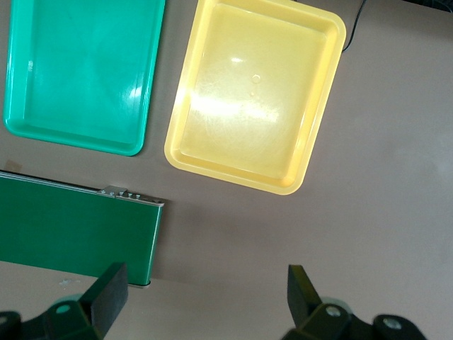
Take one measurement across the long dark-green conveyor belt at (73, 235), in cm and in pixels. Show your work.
Actual span: about 15.4 cm
Edge pixels: (67, 271), (82, 186)
Apparent span = sqrt((82 - 67)^2 + (271 - 186)^2) = 86 px
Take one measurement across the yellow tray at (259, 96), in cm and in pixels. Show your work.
Actual span: about 26.2 cm
Edge pixels: (182, 71), (324, 107)
Apparent span = sqrt((324 - 182)^2 + (107 - 71)^2) = 146 px
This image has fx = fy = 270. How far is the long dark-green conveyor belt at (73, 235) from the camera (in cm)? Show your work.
Depth = focal length * actual span / apparent span = 270 * 15.4 / 86 = 48.3 cm
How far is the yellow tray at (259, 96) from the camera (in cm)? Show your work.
Depth = focal length * actual span / apparent span = 270 * 26.2 / 146 = 48.5 cm
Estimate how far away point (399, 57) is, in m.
0.51
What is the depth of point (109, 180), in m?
0.53
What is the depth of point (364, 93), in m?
0.52
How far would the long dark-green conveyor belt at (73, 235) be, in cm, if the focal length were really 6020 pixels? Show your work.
Depth = focal length * actual span / apparent span = 6020 * 15.4 / 86 = 1078.0 cm
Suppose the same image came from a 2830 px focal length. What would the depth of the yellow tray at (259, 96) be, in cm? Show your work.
Depth = focal length * actual span / apparent span = 2830 * 26.2 / 146 = 507.8 cm
